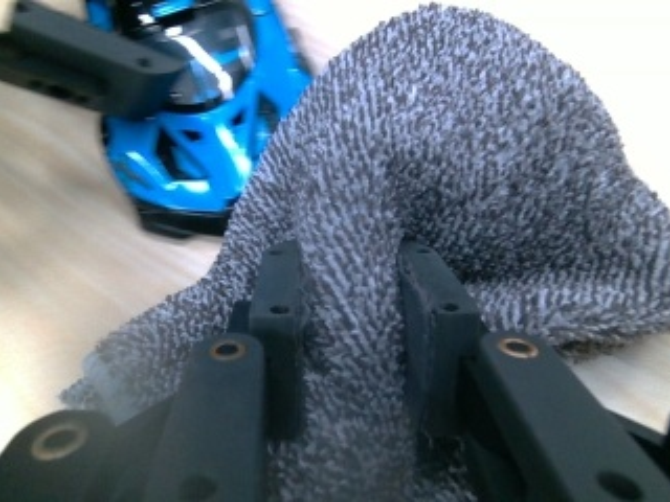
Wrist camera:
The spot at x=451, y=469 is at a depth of eight centimetres.
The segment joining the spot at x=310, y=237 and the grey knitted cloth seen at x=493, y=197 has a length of four centimetres.
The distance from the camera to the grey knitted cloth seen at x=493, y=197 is nine centimetres.
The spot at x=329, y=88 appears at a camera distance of ten centimetres.
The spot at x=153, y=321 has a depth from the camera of ten centimetres.
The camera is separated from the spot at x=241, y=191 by eleven centimetres.
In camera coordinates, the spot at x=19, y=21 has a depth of nine centimetres.
